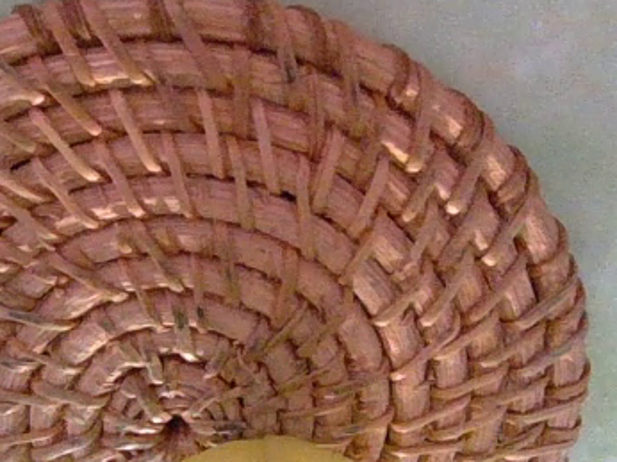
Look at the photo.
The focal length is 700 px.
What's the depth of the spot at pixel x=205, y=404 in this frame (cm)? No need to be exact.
Depth: 9cm.
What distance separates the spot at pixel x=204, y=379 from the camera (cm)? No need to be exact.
The depth is 9cm.
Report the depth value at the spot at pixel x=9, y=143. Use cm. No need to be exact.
Estimated at 7cm.
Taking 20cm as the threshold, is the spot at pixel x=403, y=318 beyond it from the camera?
No
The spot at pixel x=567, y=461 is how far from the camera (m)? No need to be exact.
0.10m or so.
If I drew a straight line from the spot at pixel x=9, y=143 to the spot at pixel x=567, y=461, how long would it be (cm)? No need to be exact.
Approximately 8cm.
